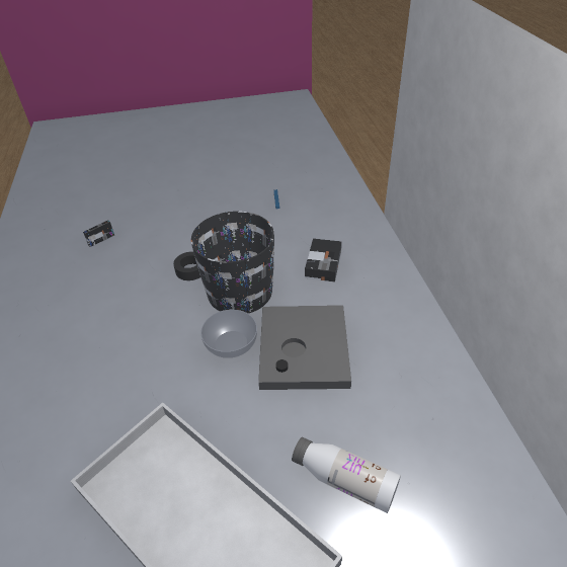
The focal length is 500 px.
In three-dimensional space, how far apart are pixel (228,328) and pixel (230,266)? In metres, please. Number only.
0.105
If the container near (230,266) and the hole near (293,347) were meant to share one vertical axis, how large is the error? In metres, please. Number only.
0.161
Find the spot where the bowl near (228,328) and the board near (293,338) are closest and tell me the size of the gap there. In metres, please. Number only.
0.007
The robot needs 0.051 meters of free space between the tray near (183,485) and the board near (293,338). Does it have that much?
Yes
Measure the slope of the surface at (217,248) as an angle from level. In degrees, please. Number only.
86
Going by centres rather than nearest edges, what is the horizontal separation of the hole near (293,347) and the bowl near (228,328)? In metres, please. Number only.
0.095
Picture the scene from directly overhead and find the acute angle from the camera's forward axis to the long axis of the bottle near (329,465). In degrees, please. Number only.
60
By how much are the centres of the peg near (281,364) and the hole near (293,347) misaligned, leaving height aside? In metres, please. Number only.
0.038
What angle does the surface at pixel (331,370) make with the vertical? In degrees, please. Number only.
90
